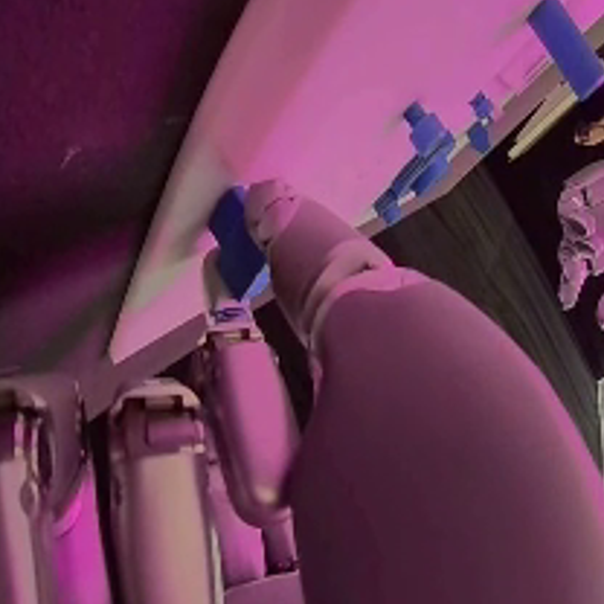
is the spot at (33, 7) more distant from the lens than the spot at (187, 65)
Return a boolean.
False
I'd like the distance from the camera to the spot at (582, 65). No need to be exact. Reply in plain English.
The range from the camera to the spot at (582, 65) is 13 cm.
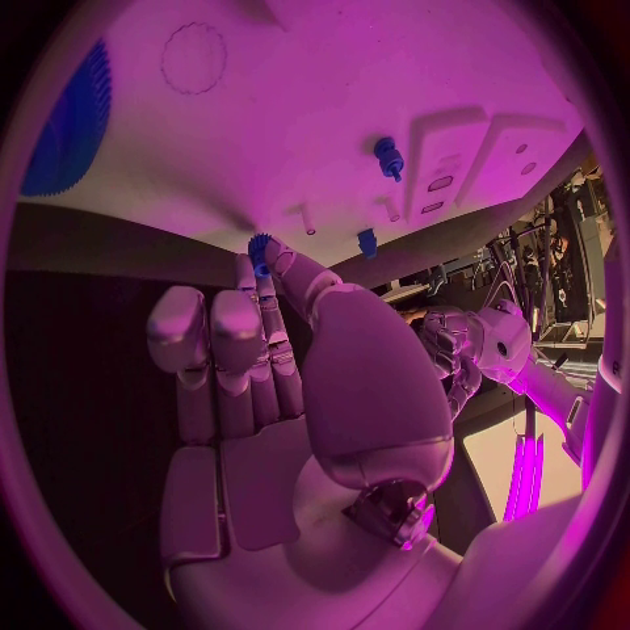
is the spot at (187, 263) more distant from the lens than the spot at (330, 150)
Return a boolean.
True
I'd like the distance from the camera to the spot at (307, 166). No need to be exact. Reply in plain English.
The range from the camera to the spot at (307, 166) is 9 cm.
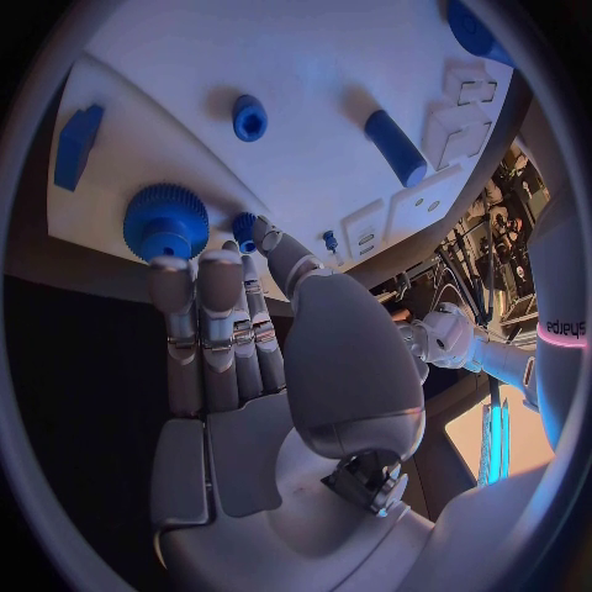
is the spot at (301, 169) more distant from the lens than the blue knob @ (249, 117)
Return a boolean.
True
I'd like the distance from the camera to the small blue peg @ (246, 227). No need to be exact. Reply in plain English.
The range from the camera to the small blue peg @ (246, 227) is 12 cm.
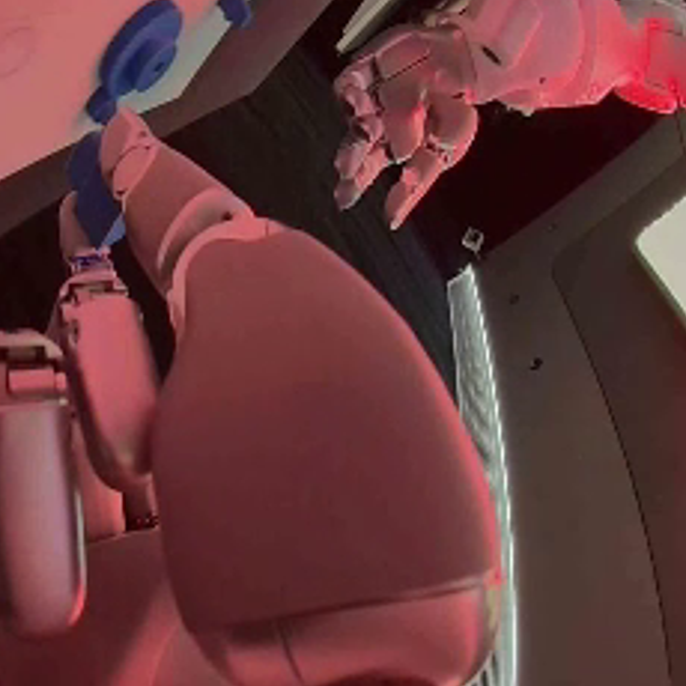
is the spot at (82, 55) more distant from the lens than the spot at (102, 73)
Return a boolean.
False
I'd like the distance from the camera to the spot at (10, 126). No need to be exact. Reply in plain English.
The range from the camera to the spot at (10, 126) is 14 cm.
